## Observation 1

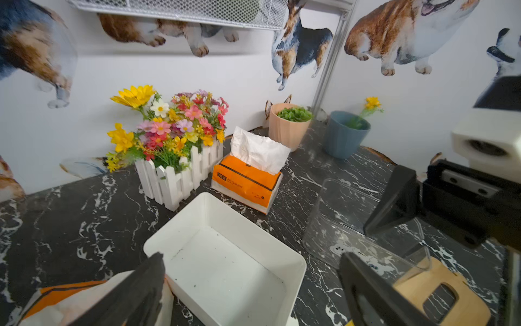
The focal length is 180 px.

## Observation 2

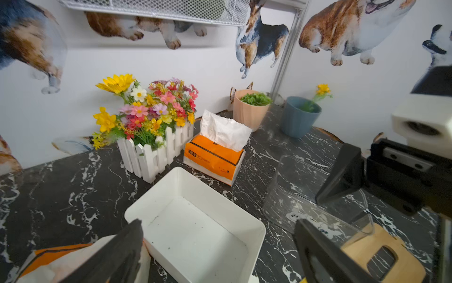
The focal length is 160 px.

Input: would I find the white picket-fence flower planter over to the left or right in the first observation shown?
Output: Left
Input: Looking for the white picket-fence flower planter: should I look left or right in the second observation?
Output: Left
